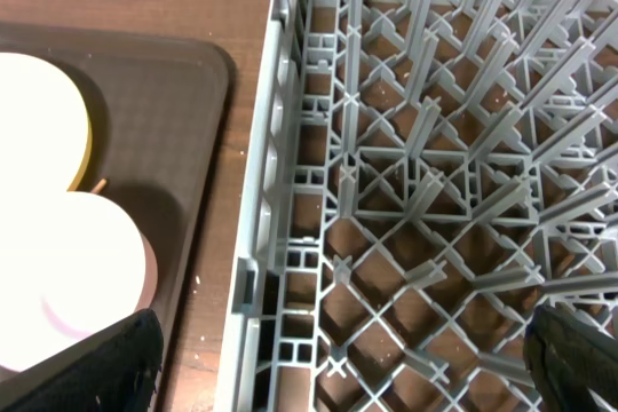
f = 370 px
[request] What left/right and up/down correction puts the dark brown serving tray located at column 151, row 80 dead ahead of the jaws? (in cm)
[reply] left: 17.7, then up: 3.3
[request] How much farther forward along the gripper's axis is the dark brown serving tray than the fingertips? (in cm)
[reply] 29.1
